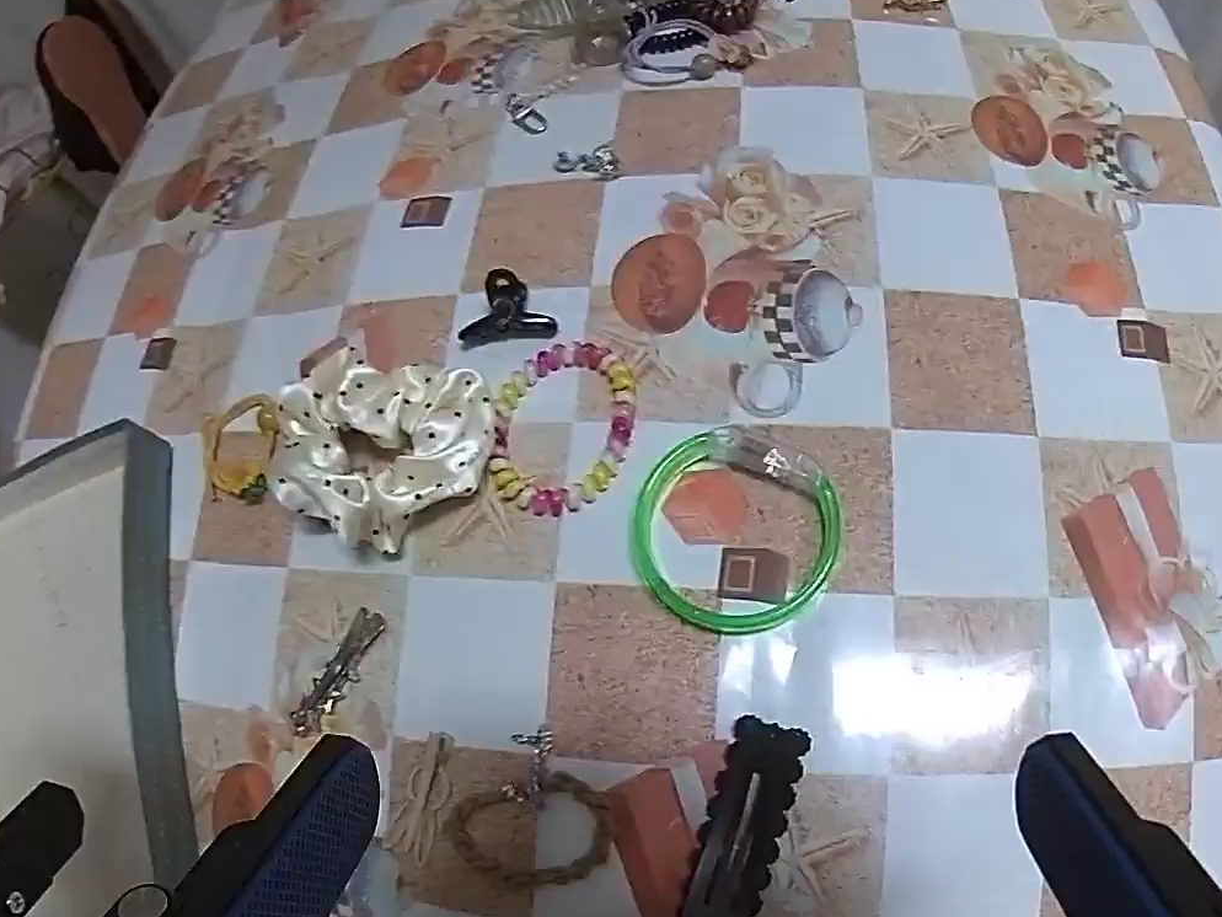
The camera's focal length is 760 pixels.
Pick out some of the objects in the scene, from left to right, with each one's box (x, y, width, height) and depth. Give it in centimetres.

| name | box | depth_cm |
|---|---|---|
| yellow hair tie | [202, 393, 77, 111] | 30.9 |
| white satin scrunchie | [272, 345, 221, 209] | 29.4 |
| silver hair clip | [289, 607, 98, 129] | 29.0 |
| black claw clip | [457, 268, 101, 80] | 30.8 |
| colorful beaded bracelet | [488, 340, 149, 176] | 29.8 |
| green bracelet | [632, 427, 211, 209] | 29.6 |

